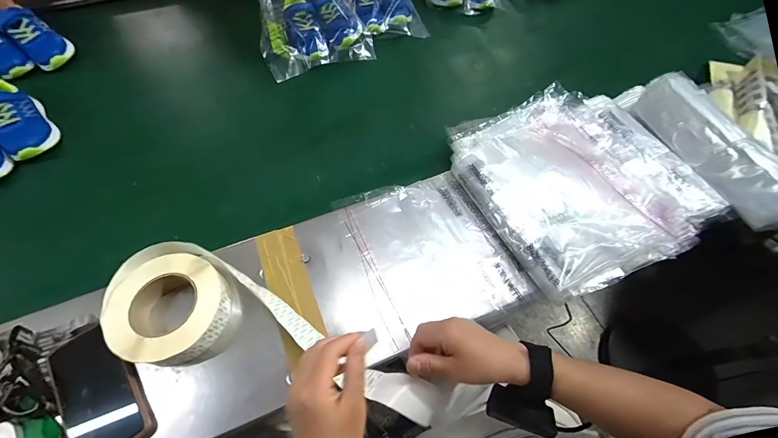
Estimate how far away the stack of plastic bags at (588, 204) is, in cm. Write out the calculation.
Opposite edges: (448, 129), (728, 210)
Actual size: about 49.0 cm
Size in pixels = sqrt((728 - 448)^2 + (210 - 129)^2) = 291 px
Focal length: about 340 px
Distance = focal length * actual size / size in pixels = 340 * 49.0 / 291 = 57.3 cm
